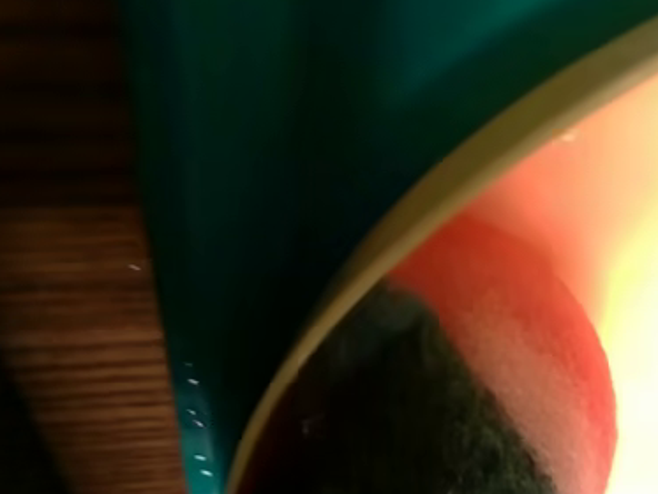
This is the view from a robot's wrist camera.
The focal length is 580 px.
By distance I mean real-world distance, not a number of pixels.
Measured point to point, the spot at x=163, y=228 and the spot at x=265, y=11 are 3.2 cm apart.
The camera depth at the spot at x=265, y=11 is 6.3 cm.
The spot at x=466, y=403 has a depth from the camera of 8.1 cm.
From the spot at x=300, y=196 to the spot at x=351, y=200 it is 0.7 cm.
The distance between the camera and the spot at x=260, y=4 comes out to 6.2 cm.
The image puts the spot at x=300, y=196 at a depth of 7.6 cm.
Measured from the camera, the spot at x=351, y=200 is 7.6 cm away.
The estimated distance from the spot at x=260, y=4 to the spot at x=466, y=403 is 5.8 cm.
